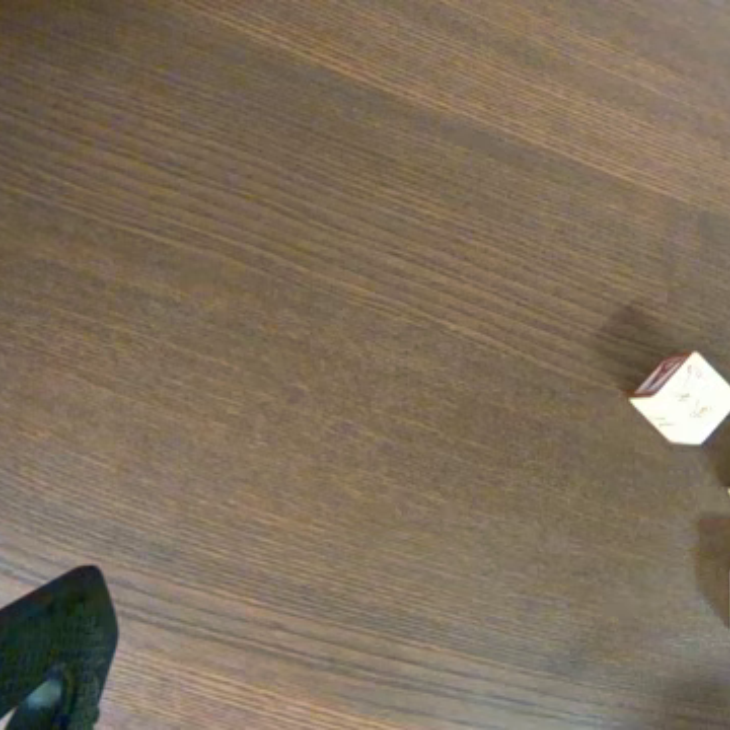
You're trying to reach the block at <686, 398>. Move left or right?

right

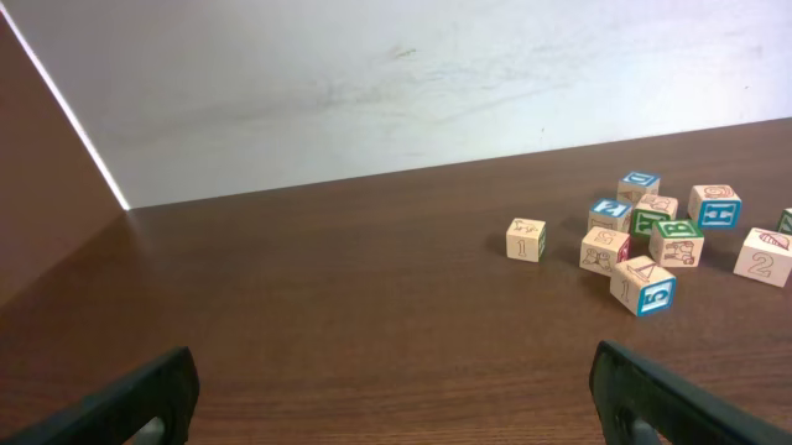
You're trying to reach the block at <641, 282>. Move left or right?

right

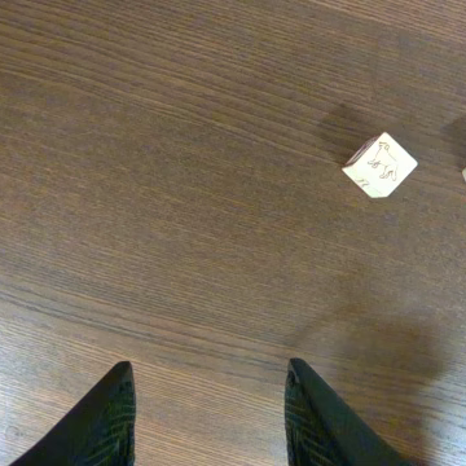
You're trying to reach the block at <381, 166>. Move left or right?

right

